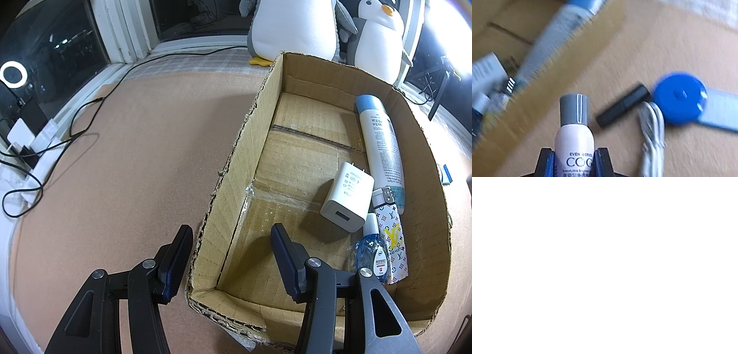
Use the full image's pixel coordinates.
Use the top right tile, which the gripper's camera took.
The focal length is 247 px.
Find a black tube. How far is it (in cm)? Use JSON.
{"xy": [622, 105], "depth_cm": 20.8}
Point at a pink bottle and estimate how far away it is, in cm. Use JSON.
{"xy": [574, 174], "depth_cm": 10.5}
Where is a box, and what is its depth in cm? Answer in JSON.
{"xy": [572, 70], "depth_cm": 22.1}
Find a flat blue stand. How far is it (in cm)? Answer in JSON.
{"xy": [732, 112], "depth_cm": 19.5}
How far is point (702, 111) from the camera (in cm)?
19.2
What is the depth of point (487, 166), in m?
0.179
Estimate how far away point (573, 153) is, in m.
0.109
